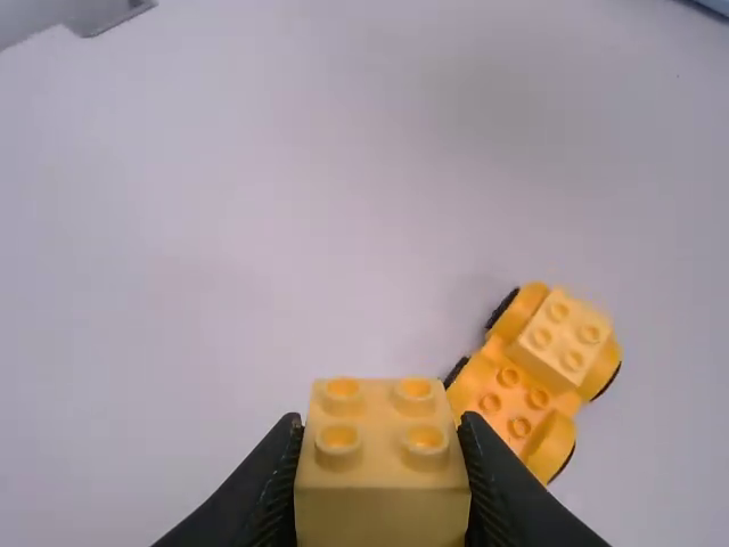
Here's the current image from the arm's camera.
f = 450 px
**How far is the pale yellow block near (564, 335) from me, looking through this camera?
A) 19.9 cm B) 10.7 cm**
A

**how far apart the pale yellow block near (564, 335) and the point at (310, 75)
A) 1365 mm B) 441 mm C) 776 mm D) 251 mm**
D

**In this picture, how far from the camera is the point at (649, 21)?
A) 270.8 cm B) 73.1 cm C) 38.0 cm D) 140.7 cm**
C

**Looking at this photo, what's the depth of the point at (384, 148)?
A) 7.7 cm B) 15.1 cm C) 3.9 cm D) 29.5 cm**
D

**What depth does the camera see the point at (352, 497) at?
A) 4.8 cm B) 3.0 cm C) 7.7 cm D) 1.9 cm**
C

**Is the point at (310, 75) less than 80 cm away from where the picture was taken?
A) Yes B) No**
A

